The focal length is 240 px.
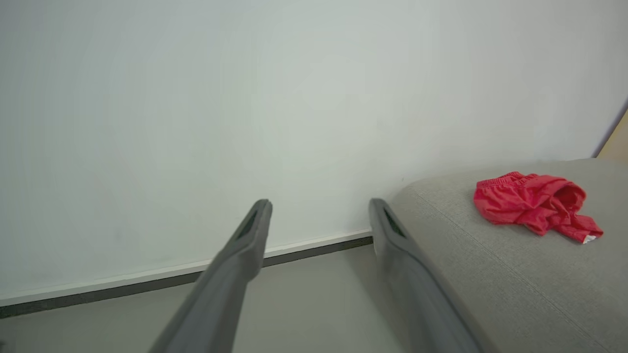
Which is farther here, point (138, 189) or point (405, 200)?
point (405, 200)

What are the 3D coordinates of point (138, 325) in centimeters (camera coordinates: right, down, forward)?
(-41.6, 32.9, 54.9)

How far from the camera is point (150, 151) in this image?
0.464 metres

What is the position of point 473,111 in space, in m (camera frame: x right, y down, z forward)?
(0.486, -0.232, 0.714)

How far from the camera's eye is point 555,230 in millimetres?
412

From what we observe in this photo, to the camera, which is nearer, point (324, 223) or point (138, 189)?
point (138, 189)

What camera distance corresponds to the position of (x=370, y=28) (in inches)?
19.45

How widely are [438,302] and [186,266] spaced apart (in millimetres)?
699

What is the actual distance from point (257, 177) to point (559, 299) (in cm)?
58.4

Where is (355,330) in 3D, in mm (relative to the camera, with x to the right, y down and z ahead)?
(107, 362, 598)

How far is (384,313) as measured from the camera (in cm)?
64.4

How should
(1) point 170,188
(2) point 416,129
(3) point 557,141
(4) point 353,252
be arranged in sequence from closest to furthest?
1. (1) point 170,188
2. (2) point 416,129
3. (4) point 353,252
4. (3) point 557,141

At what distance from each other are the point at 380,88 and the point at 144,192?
0.582 metres

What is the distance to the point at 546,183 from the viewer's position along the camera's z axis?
16.15 inches

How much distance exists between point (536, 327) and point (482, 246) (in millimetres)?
137

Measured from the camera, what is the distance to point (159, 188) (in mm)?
505

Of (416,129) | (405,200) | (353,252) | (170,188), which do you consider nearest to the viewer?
(170,188)

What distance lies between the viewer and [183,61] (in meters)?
0.412

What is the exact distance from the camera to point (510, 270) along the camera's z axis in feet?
1.243

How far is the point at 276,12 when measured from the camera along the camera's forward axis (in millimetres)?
424

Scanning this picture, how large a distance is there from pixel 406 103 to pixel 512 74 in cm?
38.2

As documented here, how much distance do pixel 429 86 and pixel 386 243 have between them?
0.665m
